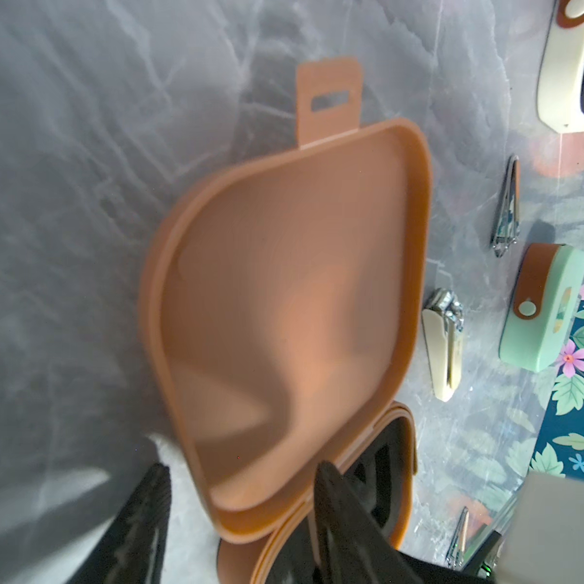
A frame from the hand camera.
Q1. For a two-finger grasp, how wide is the small clipper located at 441,313?
A1. Roughly 2.1 cm.

Q2. Estimate how far from the lens the mint green case is.
A2. Depth: 28.1 cm.

